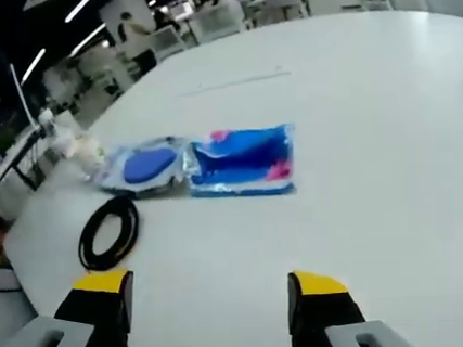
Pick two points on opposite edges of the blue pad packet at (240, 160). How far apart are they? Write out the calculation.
Physical span ≈ 13.0 cm
Edges: (184, 163), (291, 159)
Apparent span = sqrt((291 - 184)^2 + (163 - 159)^2) = 107 px
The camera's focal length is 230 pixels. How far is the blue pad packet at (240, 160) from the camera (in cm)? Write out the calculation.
Distance from the camera = focal length * physical span / apparent span = 230 * 13.0 / 107 = 27.9 cm
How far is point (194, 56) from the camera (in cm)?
88.8
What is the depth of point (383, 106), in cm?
23.8
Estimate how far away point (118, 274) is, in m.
0.095
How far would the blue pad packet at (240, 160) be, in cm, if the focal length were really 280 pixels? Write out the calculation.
Distance from the camera = focal length * physical span / apparent span = 280 * 13.0 / 107 = 34.0 cm
